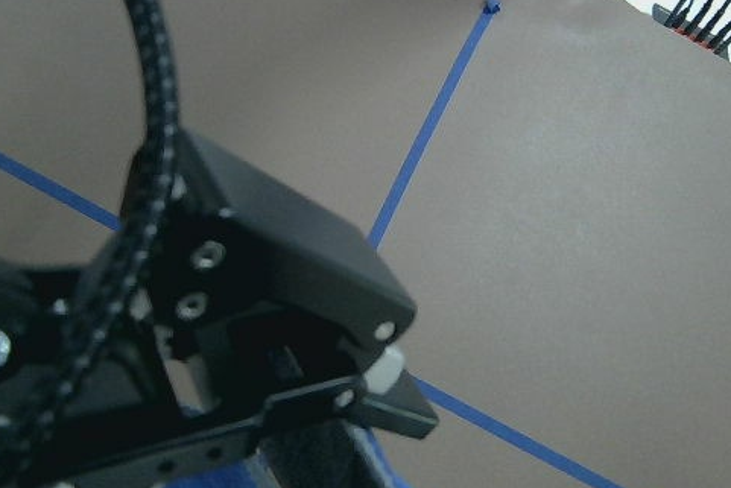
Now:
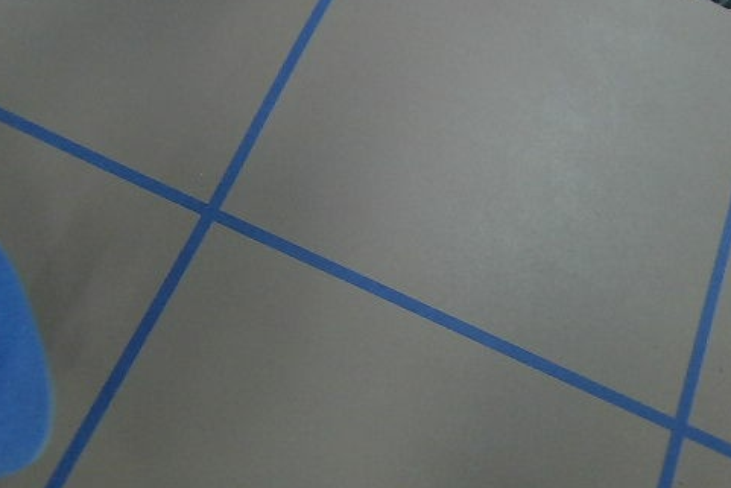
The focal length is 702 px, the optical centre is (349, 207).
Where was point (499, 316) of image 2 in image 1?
[622, 458]
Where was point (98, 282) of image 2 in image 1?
hidden
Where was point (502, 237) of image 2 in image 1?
[625, 370]
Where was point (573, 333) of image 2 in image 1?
[696, 477]
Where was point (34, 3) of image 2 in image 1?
[141, 86]
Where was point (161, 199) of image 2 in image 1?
hidden
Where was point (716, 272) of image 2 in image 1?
out of view
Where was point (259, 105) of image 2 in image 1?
[377, 213]
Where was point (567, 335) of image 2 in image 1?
[690, 479]
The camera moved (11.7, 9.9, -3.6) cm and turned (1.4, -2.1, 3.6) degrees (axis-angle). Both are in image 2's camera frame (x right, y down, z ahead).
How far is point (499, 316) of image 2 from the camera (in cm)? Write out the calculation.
Same point in image 1: (622, 458)
Lens distortion: small
Without the rotation = (622, 458) rotated by (-1.4, 2.1, -3.6) degrees = (671, 463)
Parallax in x = 671 - 499 = 172 px
Pixels from centre = 671 - 349 = 322 px
Depth = (focal length * move right - pixels from centre * move ahead) / parallax = (702 * 11.7 - 322 * (-3.6)) / 172 = (8213.4 - (-1159.2)) / 172 = 9372.6 / 172 = 54.5 cm
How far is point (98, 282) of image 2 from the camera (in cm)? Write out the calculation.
Same point in image 1: hidden, so can't triangulate
Depth by eye: about 51.4 cm
